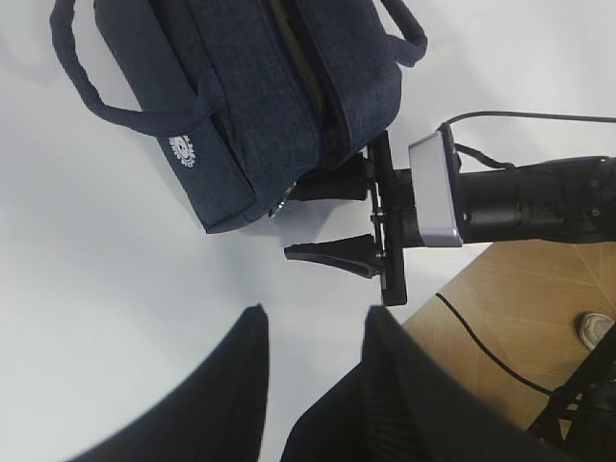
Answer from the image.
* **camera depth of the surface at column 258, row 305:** 432 mm
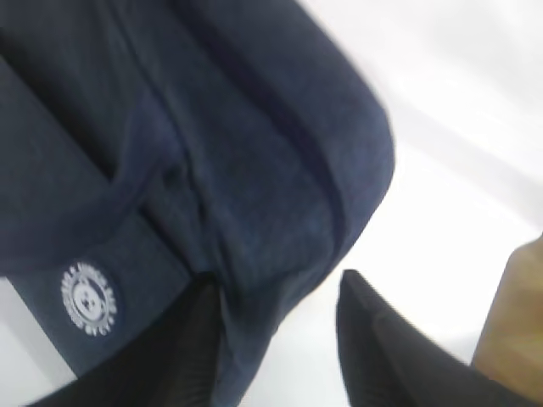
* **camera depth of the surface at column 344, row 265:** 342 mm
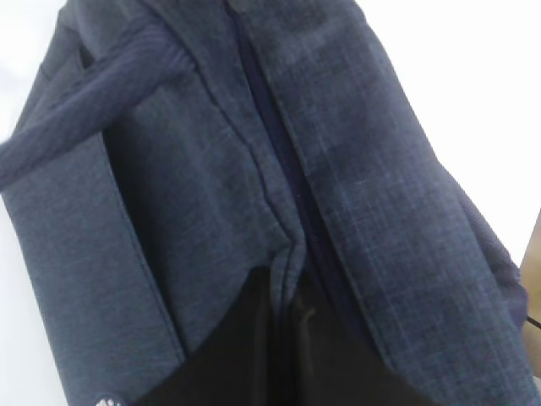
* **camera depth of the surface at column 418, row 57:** 382 mm
